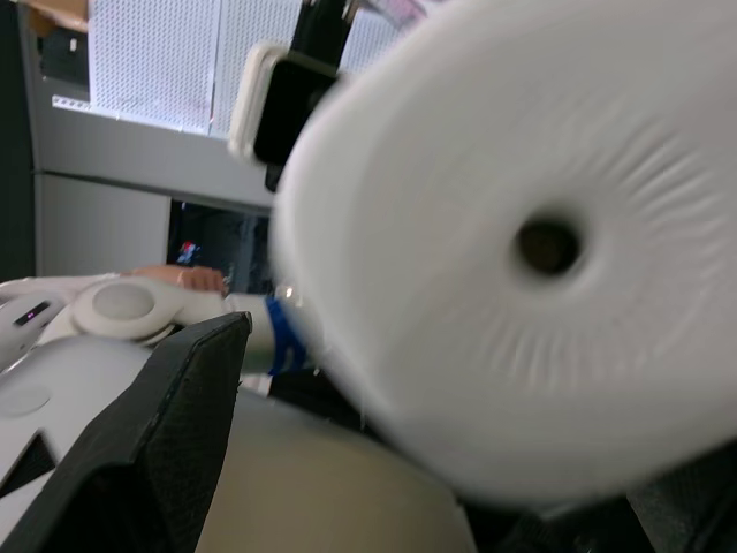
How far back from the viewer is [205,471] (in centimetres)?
7.6

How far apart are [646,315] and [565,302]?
0.012 metres

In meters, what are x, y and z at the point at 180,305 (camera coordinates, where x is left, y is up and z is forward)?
(0.139, -0.019, 0.331)

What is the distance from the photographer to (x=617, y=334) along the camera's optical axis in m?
0.066

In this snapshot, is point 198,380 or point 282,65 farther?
point 282,65

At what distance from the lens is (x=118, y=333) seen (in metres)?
0.290

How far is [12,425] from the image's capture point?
20.2cm

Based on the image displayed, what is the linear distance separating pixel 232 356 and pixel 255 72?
12.0 centimetres

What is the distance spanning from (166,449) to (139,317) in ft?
0.913

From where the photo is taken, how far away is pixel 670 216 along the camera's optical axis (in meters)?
0.063

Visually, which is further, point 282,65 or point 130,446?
point 282,65

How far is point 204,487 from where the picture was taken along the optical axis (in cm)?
7.5

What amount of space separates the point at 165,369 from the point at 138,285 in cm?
29.0

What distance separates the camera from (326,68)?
0.563 feet

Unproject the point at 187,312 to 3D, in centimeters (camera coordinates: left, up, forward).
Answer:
(13.4, -2.4, 33.1)

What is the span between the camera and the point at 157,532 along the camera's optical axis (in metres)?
0.064

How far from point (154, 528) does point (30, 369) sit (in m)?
0.230

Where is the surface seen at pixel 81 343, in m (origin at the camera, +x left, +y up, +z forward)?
(0.168, -0.037, 0.260)

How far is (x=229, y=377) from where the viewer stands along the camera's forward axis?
0.288ft
